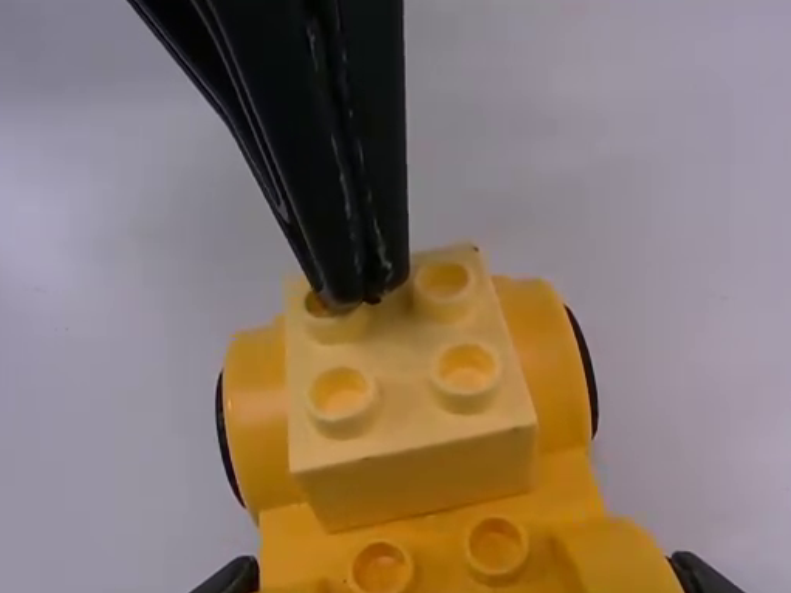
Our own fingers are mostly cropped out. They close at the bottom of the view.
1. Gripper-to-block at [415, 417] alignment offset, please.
Left: 0.007 m, up: 0.032 m
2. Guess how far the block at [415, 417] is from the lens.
0.080 m
